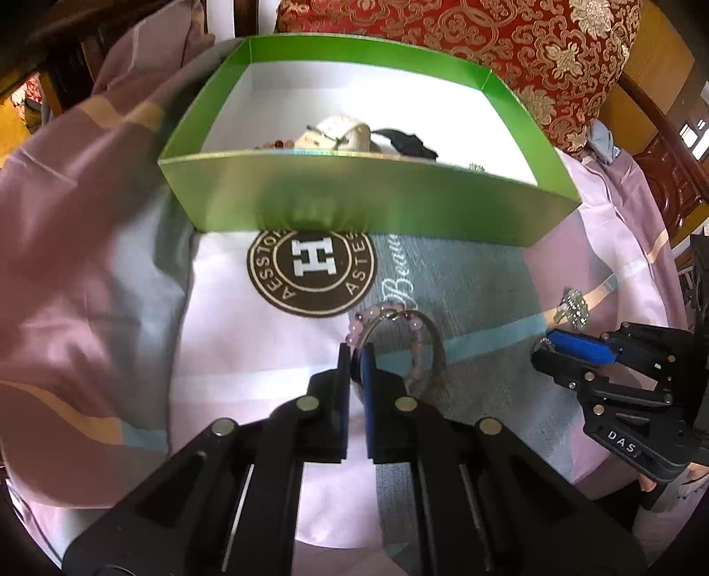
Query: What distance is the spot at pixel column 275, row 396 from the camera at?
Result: 134 millimetres
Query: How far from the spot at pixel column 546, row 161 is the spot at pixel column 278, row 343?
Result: 250 millimetres
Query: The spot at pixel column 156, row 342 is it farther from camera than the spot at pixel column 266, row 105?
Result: no
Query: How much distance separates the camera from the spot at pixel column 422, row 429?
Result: 66 millimetres
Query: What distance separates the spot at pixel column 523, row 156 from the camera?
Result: 204 millimetres
